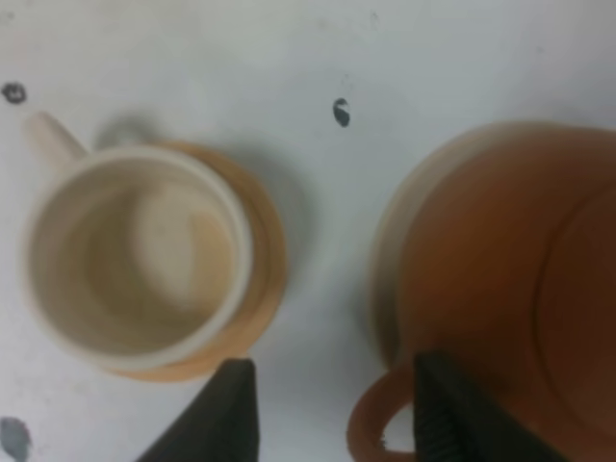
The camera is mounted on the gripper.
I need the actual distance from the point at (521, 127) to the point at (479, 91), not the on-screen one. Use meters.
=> 0.018 metres
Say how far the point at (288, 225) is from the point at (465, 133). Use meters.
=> 0.066 metres
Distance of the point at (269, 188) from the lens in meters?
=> 0.185 metres
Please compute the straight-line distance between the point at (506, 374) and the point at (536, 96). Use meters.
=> 0.114 metres
